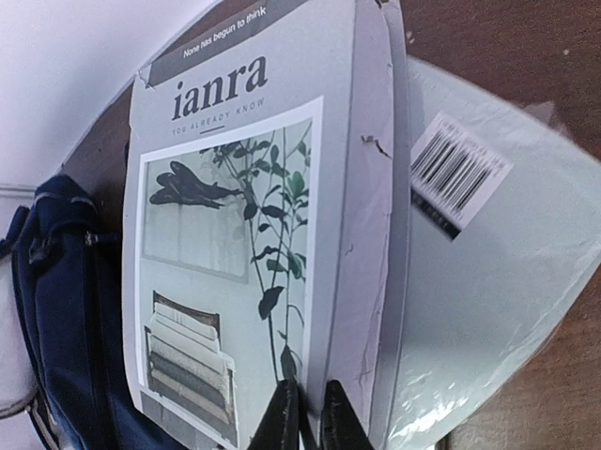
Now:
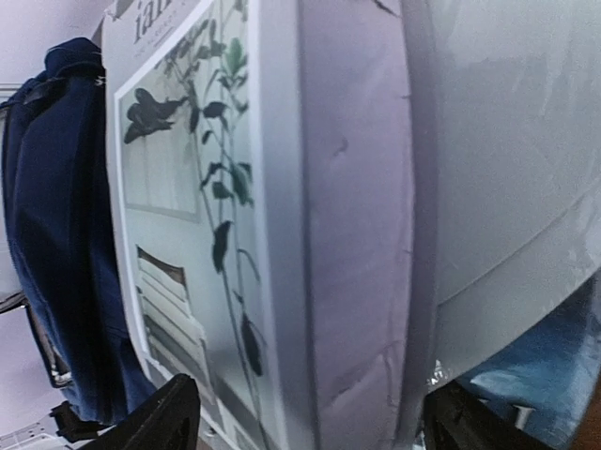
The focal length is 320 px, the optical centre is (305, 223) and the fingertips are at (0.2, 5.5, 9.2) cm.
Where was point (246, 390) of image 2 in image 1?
out of view
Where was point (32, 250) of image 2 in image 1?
[64, 398]
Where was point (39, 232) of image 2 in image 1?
[68, 384]
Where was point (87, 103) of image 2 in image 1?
[83, 265]
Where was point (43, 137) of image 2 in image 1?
[55, 302]
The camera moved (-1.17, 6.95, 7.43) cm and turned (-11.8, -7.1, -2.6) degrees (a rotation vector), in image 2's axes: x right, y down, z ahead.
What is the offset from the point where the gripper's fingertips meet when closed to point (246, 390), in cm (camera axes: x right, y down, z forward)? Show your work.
Match in image 1: out of view, so can't triangulate
Estimated depth ≈ 8.1 cm
Right of the camera ≈ -1.7 cm
Down from the camera ≈ 4.7 cm
Offset = (right, down, depth) − fingertips = (-1.7, 4.7, 8.1) − (0.2, 5.5, 9.2) = (-1.9, -0.8, -1.1) cm
Would the fingertips close on that exact spot? maybe
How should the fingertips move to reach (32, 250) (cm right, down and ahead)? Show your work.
Match in image 1: (64, 398)
Lens distortion: too large to triangulate
Estimated depth ≈ 13.6 cm
Right of the camera ≈ -15.7 cm
Down from the camera ≈ 1.6 cm
Offset = (right, down, depth) − fingertips = (-15.7, 1.6, 13.6) − (0.2, 5.5, 9.2) = (-15.9, -3.9, 4.4) cm
Would the fingertips close on that exact spot? no
